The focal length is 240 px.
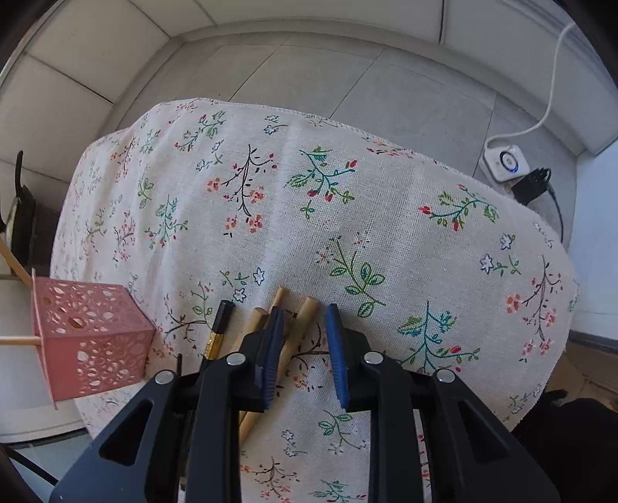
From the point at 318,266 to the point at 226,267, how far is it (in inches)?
2.32

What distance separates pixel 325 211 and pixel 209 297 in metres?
0.092

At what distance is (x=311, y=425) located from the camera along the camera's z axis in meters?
0.121

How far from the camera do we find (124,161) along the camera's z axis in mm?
207

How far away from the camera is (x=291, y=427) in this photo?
0.124m

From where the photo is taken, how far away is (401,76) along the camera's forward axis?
0.392 m

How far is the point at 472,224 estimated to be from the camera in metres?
0.105

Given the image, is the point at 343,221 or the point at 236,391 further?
the point at 343,221

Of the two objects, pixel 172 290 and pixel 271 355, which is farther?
pixel 172 290

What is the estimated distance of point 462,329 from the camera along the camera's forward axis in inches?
4.01

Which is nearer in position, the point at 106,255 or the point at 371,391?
the point at 371,391

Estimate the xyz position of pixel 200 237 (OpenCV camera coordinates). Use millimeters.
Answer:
(-73, -13, 153)

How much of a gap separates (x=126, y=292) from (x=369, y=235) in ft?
0.696

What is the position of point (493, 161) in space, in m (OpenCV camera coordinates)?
(0.317, -0.160, 0.286)

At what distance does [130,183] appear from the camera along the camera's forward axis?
19.3cm

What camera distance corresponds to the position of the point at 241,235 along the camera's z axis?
0.144 metres

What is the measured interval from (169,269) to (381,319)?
15.0 centimetres

